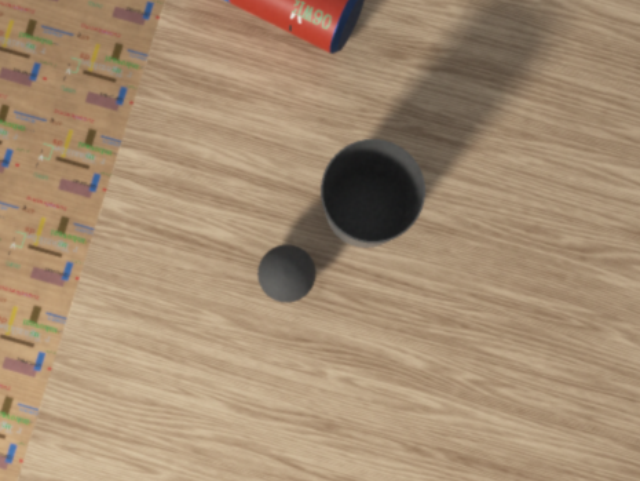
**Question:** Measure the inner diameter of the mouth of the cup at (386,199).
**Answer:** 6 centimetres

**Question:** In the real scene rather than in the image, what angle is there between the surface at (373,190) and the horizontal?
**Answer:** 0°

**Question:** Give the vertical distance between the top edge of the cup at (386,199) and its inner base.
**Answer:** 10 centimetres

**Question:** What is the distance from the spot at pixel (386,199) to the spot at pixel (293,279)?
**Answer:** 10 centimetres

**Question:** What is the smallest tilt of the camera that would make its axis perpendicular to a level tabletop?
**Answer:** 3°

